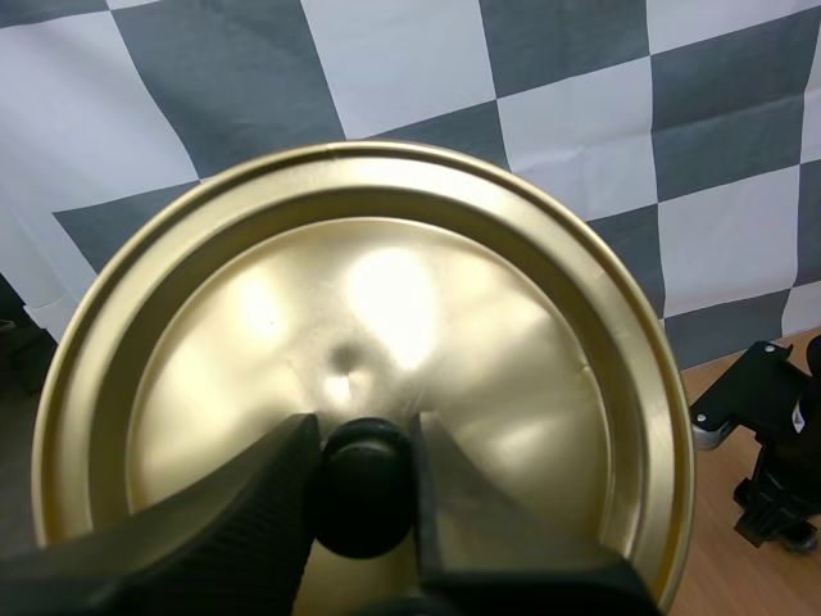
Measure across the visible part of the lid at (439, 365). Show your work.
Physical size ≈ 17.0 cm
Opposite edges: (69, 328), (681, 390)
Size in pixels = √((681 - 69)² + (390 - 328)²) = 615 px
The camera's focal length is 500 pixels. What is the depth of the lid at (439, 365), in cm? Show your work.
Depth = focal length × physical size / size in pixels = 500 × 17.0 / 615 = 13.8 cm
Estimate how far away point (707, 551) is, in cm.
46.7
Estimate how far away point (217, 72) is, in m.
0.442
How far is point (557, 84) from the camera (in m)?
0.481
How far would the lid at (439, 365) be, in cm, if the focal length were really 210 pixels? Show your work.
Depth = focal length × physical size / size in pixels = 210 × 17.0 / 615 = 5.8 cm
